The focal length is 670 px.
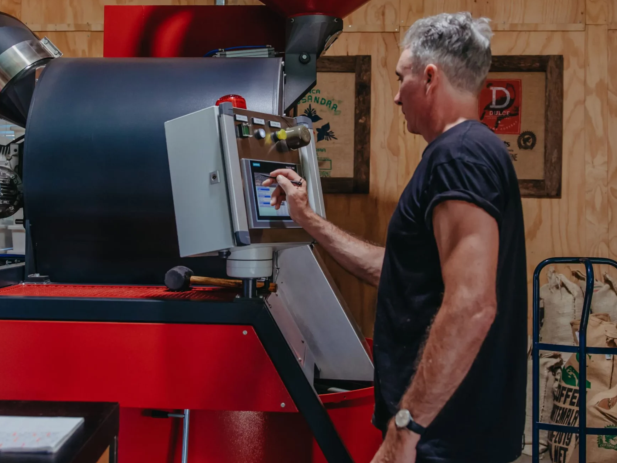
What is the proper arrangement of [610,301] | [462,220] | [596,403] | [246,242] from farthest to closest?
[610,301] → [596,403] → [246,242] → [462,220]

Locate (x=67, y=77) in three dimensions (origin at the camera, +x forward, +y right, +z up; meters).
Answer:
(1.96, -0.70, 0.44)

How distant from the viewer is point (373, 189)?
3.25 metres

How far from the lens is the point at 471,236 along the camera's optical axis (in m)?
1.16

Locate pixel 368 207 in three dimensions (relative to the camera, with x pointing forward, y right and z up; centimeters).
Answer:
(325, 29, 11)

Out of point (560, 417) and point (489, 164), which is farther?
point (560, 417)

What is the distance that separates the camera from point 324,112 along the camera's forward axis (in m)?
3.24

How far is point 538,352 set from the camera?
6.85ft

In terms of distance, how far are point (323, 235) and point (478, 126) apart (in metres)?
0.52

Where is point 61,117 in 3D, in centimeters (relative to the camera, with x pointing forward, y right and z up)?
(188, -68, 31)

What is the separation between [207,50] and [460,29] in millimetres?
1251

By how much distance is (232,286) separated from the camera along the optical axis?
6.17 feet

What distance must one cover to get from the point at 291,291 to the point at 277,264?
0.09 meters

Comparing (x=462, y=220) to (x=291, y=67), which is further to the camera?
(x=291, y=67)

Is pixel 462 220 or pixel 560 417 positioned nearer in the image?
pixel 462 220

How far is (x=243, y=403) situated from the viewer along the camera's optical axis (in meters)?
1.58

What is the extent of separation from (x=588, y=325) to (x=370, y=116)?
4.53 ft

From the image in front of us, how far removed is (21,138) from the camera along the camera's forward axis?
83.3 inches

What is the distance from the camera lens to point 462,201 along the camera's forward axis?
3.86 ft

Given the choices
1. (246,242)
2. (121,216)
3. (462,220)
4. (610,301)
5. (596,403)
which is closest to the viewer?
(462,220)

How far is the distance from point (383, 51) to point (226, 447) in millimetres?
2156

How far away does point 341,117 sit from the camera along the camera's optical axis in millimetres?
3245

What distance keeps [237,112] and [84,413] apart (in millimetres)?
738
